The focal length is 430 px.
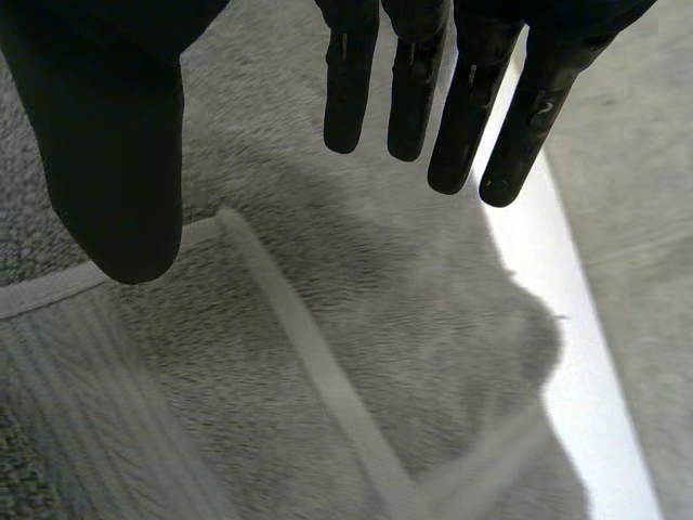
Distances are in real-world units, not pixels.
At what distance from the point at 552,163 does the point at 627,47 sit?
0.591ft

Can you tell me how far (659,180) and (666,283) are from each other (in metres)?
0.13

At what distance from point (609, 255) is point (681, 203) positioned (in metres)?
0.10

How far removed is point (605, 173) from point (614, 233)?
0.281ft

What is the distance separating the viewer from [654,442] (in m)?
0.47

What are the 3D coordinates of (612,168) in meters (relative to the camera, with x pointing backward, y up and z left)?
(-0.567, 0.118, -0.362)

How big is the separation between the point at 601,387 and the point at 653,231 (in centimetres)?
20.4

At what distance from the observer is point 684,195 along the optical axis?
0.50 meters

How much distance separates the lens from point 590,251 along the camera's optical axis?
0.56 metres

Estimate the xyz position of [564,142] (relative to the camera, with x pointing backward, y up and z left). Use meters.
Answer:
(-0.624, 0.168, -0.327)

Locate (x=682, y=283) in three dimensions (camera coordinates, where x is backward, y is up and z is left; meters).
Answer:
(-0.483, -0.031, -0.389)

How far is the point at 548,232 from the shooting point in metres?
0.54

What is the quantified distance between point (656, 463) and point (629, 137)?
398 millimetres

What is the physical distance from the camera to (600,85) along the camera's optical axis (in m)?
0.60

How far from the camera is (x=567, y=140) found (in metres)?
0.62

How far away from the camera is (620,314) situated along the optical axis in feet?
1.71

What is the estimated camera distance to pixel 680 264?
48.8 cm

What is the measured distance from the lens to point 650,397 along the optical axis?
18.91 inches
